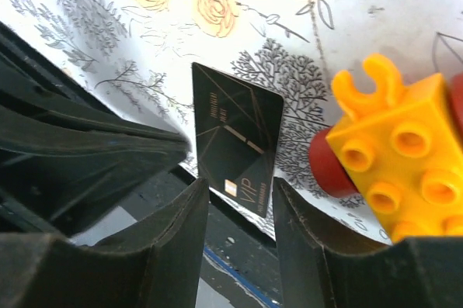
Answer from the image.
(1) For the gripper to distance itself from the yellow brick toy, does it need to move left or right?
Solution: left
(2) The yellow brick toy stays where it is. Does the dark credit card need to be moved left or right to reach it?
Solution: right
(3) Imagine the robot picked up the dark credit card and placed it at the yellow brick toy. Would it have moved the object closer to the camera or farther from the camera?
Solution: closer
